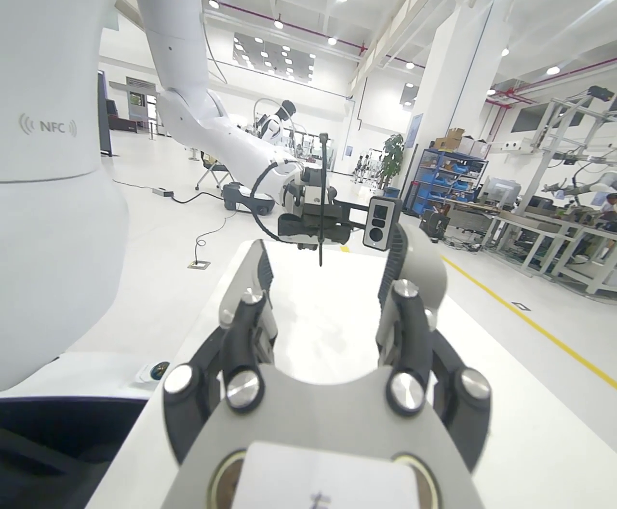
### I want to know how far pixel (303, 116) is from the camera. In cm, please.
Approx. 639 cm.

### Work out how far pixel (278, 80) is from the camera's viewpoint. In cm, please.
Approx. 604 cm.

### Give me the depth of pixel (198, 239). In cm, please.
Approx. 201 cm.

